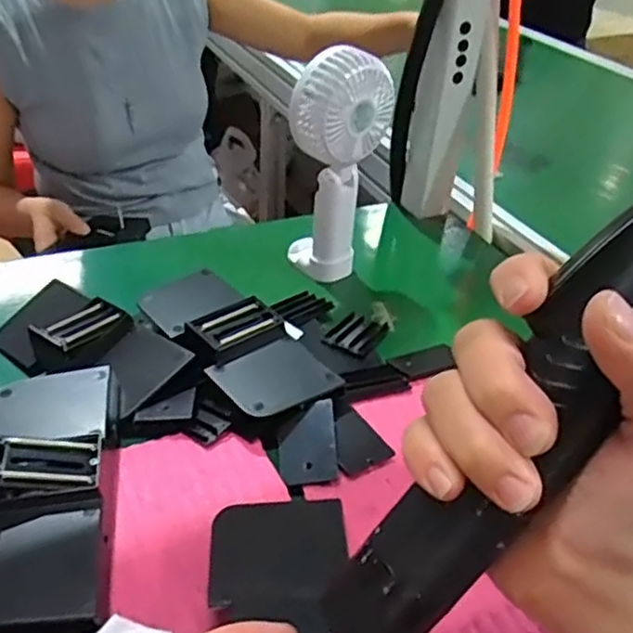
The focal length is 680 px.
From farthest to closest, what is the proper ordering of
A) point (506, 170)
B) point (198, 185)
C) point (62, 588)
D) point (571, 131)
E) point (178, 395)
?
point (506, 170)
point (571, 131)
point (198, 185)
point (178, 395)
point (62, 588)

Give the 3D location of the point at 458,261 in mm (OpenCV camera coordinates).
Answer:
(147, -58, 707)

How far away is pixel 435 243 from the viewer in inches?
28.03

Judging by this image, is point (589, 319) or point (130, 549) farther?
point (130, 549)

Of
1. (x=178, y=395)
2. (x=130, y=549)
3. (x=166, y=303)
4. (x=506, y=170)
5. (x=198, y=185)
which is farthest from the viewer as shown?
(x=506, y=170)

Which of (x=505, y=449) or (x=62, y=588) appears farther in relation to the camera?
(x=62, y=588)

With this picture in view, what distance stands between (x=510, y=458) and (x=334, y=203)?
0.404m

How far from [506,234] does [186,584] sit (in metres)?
0.509

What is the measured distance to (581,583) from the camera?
0.213m

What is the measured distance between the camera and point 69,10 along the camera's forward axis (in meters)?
0.811

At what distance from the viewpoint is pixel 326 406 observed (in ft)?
1.436

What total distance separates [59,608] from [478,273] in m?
0.510

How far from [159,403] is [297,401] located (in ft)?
0.296

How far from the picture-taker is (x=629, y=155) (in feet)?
4.810

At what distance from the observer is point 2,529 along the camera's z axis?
1.144 feet

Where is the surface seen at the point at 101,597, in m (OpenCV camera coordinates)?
(-0.105, 0.137, 0.331)

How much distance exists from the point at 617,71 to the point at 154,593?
1.313 m

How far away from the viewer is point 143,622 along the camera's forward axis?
33.0 centimetres

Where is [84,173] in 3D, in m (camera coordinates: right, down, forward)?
(-0.321, -0.199, 0.942)

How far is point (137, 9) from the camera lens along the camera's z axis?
2.795ft

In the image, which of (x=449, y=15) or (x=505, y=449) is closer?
(x=505, y=449)

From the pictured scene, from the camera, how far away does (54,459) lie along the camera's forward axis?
37.0 cm

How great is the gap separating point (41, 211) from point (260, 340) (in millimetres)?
441
